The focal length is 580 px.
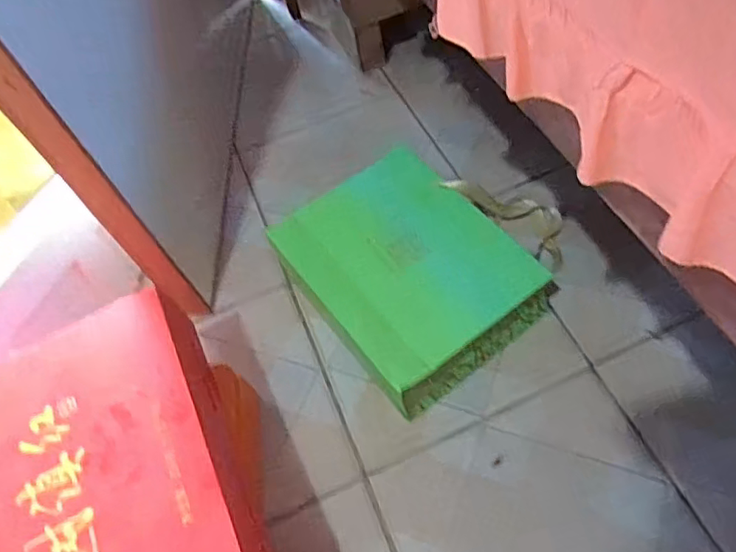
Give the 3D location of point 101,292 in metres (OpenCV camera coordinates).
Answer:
(-0.352, 0.022, 0.800)

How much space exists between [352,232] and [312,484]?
1.012ft

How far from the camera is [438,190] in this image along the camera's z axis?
29.10 inches

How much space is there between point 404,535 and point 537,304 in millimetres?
315

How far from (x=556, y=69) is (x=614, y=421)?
0.427 metres

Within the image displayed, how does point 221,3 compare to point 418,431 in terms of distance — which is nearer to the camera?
point 418,431

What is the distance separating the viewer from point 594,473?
24.27 inches

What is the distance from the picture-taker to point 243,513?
0.504 meters

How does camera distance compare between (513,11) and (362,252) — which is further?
(362,252)

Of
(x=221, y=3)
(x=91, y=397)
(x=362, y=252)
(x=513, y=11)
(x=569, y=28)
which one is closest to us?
(x=569, y=28)

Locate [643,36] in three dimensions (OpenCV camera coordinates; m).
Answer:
(0.149, -0.130, 0.302)

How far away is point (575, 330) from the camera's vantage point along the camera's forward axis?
0.716 meters

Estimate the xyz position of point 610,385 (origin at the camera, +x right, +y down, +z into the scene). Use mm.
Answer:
(292, 132, 675)

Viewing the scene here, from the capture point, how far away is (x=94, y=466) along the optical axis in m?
0.533

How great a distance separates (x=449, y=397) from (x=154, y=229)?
1.535 ft

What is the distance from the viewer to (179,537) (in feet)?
1.581

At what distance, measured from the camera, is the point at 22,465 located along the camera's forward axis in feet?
1.790

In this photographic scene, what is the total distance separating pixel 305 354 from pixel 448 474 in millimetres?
239

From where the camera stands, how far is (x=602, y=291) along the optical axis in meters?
0.725

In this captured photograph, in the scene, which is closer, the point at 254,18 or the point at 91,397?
the point at 91,397

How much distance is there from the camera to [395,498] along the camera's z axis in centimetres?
64.3

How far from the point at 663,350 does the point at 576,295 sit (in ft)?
0.408

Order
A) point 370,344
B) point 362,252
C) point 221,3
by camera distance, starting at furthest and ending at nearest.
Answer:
point 221,3 > point 362,252 > point 370,344
